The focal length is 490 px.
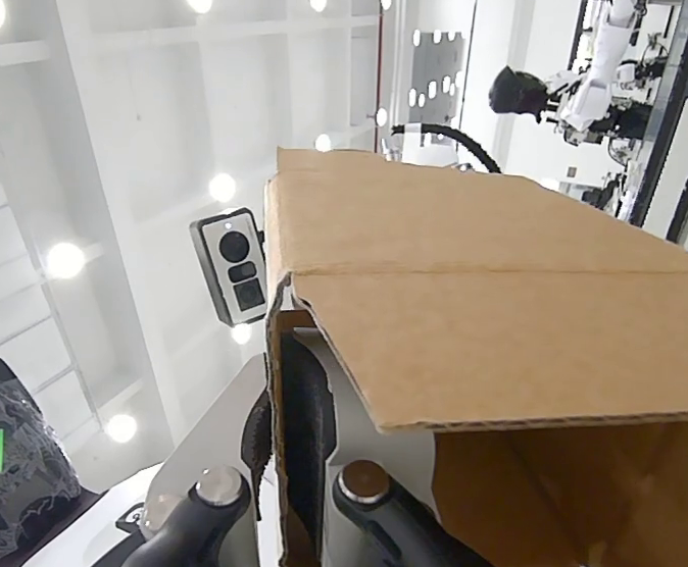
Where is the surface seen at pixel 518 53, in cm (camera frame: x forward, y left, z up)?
(765.4, -245.7, 327.8)

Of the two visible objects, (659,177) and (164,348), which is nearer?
(659,177)

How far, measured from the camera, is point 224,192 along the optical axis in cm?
548.4

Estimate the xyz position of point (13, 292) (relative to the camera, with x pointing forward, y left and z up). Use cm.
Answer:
(339.6, 238.7, -5.9)

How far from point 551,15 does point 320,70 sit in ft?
10.864

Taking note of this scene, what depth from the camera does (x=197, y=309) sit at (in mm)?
5320

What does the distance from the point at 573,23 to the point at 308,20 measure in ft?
11.893

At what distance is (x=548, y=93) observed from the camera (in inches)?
88.09

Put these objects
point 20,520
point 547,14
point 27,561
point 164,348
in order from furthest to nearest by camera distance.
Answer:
point 547,14, point 164,348, point 20,520, point 27,561

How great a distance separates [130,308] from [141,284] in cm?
23.9

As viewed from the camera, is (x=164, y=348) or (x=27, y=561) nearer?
(x=27, y=561)

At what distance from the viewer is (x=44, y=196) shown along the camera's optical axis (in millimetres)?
3861

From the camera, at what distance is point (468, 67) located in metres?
7.972

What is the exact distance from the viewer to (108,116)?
4.031 metres

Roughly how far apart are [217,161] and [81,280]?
78.57 inches

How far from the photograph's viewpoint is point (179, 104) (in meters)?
4.962

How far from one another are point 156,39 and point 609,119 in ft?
13.398

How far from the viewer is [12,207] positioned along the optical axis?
11.696 feet

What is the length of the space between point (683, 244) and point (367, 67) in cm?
780.9

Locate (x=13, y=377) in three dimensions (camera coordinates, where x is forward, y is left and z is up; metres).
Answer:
(0.470, 0.340, -0.095)

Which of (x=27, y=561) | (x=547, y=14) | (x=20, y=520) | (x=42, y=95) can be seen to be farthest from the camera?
(x=547, y=14)

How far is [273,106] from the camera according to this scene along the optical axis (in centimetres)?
617.0
